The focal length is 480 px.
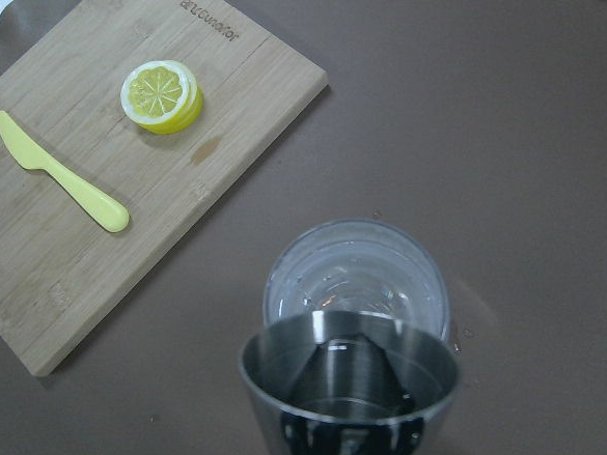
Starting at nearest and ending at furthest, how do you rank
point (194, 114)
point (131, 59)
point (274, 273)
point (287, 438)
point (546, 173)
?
1. point (287, 438)
2. point (274, 273)
3. point (546, 173)
4. point (194, 114)
5. point (131, 59)

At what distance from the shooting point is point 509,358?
334mm

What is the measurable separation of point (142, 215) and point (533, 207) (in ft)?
0.985

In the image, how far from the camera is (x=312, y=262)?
0.179 metres

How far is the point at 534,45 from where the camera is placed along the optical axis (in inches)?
15.84

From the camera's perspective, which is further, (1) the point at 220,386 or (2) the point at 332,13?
(2) the point at 332,13

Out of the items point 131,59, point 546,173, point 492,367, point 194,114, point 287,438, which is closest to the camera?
point 287,438

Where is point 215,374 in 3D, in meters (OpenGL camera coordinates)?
(-0.065, -0.109, -0.354)

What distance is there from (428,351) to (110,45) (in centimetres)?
40.5

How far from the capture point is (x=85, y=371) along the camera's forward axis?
14.42 inches

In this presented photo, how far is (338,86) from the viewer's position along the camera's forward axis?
0.414 meters

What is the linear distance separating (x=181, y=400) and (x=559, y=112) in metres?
0.365

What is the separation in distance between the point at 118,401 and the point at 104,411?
0.013 meters

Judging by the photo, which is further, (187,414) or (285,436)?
(187,414)

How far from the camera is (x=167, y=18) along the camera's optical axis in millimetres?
438

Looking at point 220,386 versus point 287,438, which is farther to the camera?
point 220,386

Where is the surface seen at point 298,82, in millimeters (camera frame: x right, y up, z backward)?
(-4, 121, -403)

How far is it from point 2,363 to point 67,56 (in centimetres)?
27.2

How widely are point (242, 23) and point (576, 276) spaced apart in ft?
1.107

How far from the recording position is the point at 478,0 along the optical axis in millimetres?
422

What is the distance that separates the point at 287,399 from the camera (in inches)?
6.83

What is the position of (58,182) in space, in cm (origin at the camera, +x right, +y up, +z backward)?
(-20.3, 3.7, -39.9)

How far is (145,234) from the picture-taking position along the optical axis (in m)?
0.377
